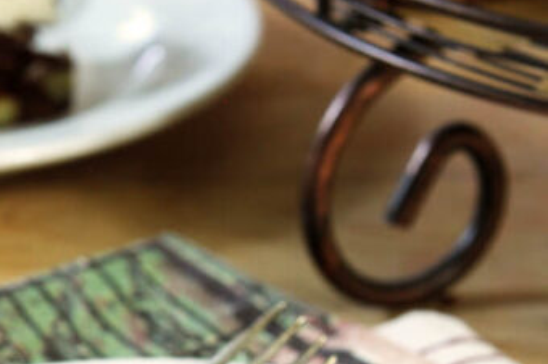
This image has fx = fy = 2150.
would the curved metal leg be more than 6 cm across
(Y/N)
Answer:
N
